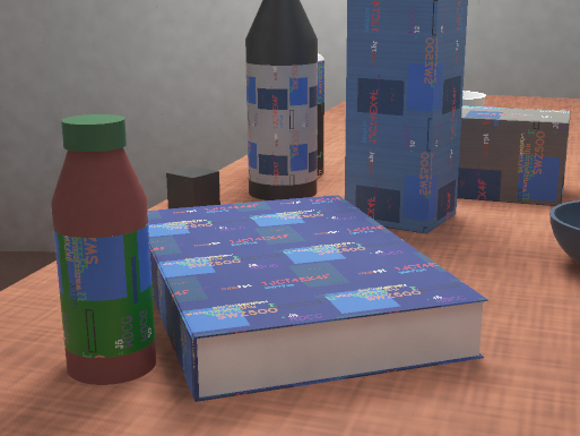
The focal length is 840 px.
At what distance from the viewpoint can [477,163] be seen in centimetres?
75.8

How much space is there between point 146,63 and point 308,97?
6.984 feet

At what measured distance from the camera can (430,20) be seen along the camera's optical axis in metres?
0.62

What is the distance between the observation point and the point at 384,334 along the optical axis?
430mm

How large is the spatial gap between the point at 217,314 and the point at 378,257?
125 millimetres

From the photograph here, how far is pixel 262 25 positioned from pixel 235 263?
1.003ft

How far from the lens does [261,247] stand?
20.75 inches

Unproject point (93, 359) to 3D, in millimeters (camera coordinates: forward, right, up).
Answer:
(420, -99, -71)

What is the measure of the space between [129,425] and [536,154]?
0.48 metres

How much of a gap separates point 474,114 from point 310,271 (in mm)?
343

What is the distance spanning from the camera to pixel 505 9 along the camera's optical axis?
267.0 centimetres

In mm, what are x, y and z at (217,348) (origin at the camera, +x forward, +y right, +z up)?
(404, -35, -63)

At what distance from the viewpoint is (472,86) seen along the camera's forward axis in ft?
9.00

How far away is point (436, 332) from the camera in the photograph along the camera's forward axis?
0.44 metres

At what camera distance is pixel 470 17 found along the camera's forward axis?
105.62 inches

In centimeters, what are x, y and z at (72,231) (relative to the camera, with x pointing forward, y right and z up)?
(40.3, -10.4, -0.7)

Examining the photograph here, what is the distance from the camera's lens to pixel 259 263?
0.50m
